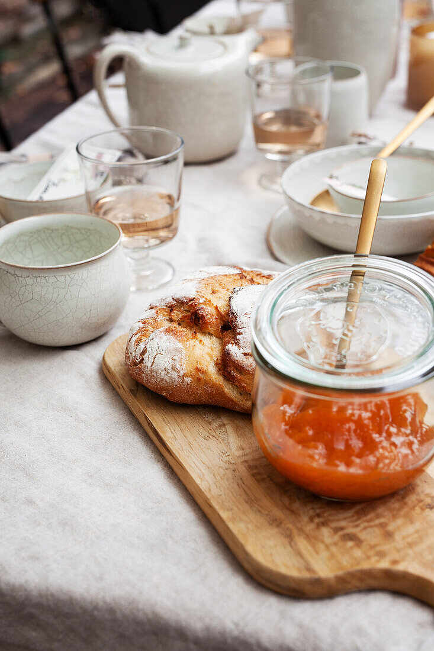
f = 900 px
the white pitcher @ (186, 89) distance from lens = 98.7 cm
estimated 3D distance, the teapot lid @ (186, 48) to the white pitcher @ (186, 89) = 5.9 cm
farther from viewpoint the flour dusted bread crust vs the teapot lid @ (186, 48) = The teapot lid
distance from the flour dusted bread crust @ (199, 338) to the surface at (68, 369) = 12.8 cm
